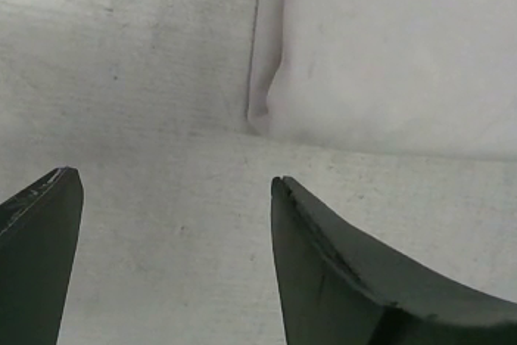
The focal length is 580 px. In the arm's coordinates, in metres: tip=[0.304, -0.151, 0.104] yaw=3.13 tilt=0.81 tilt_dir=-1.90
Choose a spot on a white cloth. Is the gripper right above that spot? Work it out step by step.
White cloth: pixel (463, 2)
Spot straight below the gripper: (112, 133)
Offset right in the image ≈ 0.157 m
Offset up in the image ≈ 0.057 m
Image right, in the arm's axes = (cos(yaw), sin(yaw)) = (cos(3.13), sin(3.13)) = (-1.000, 0.012)
Image up, in the arm's axes = (-sin(yaw), cos(yaw)) = (-0.012, -1.000)
Move = offset right × image right + offset up × image up = 0.157 × (-1.000, 0.012) + 0.057 × (-0.012, -1.000) = (-0.158, -0.055) m
Target = tip + move = (0.304, -0.151) + (-0.158, -0.055) = (0.146, -0.206) m
Distance to move = √((-0.158)² + (-0.055)²) = 0.167 m
Lined up (within 0.02 m)? 0.167 ≥ 0.02, so no
